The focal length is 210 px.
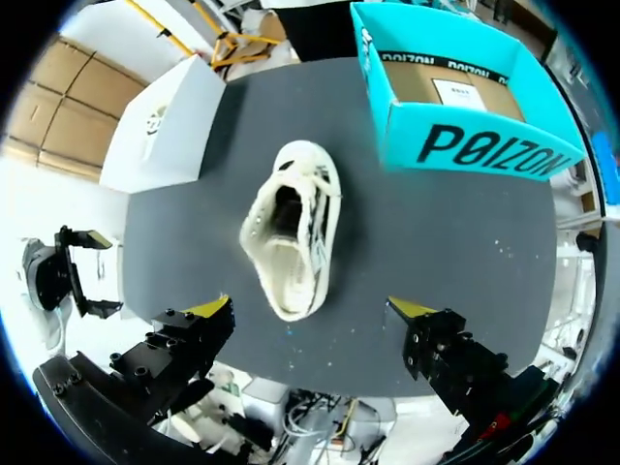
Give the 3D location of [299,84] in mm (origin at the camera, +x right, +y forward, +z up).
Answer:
(-20, 359, 309)

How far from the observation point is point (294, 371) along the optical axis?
0.294m

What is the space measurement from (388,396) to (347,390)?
0.077 meters

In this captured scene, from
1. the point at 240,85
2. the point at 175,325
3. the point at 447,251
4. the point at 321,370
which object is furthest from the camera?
the point at 240,85

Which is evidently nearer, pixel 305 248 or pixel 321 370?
pixel 305 248

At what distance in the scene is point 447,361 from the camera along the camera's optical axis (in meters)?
0.044

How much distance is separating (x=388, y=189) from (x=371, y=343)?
239 mm

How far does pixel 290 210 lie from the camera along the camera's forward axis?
0.846 ft

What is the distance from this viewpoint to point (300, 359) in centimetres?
29.4

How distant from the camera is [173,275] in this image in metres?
0.387

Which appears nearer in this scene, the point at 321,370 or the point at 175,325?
the point at 175,325

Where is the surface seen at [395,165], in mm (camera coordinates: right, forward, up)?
(131, 280, 97)

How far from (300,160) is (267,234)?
0.353 ft

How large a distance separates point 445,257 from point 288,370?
1.051 ft

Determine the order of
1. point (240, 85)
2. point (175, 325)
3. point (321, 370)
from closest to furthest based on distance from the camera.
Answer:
1. point (175, 325)
2. point (321, 370)
3. point (240, 85)

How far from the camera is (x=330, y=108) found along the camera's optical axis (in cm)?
33.3

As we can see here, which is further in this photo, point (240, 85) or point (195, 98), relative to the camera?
point (240, 85)

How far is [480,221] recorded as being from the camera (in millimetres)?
244

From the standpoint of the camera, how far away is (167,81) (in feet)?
1.075

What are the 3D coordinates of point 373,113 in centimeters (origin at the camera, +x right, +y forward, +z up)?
(10.8, 29.4, 19.4)

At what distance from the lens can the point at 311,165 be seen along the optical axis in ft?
0.861

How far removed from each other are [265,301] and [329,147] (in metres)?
0.280

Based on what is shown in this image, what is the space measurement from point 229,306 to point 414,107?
0.214m
